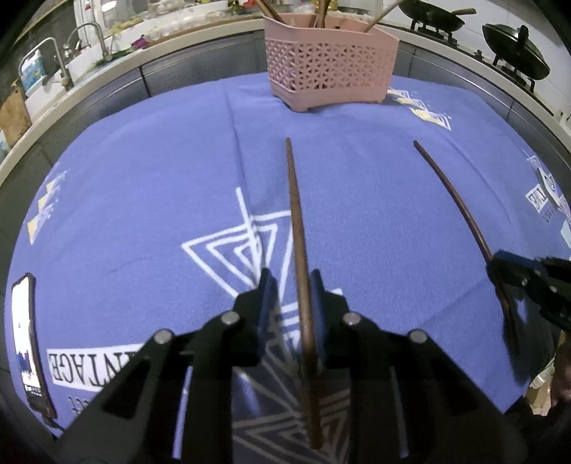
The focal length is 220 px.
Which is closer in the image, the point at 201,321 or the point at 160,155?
the point at 201,321

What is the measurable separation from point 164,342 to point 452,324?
163mm

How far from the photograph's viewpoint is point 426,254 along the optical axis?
13.5cm

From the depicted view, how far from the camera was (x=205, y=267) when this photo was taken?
0.131 meters

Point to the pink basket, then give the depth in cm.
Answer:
[330, 68], 19.7 cm

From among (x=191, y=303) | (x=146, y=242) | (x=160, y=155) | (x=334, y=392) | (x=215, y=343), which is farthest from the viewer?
(x=160, y=155)

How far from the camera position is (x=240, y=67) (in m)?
0.563

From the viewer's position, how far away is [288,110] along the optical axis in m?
0.235

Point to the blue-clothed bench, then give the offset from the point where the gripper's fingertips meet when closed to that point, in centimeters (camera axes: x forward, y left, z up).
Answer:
(143,161), offset (6.1, 15.7, 10.5)

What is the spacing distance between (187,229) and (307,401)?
0.436 ft

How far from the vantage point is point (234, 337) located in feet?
0.237

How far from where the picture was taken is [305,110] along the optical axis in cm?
23.4

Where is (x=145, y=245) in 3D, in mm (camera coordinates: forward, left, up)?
(138, 106, -14)

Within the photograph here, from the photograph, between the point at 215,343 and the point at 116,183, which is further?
the point at 116,183

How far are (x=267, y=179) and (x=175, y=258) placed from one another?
0.299 ft

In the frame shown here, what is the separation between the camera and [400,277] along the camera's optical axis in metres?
0.128

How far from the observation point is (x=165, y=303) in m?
0.117

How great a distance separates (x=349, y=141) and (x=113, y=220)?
0.770ft

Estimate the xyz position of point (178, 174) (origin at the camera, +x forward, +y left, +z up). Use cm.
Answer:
(17.6, 9.9, 4.6)
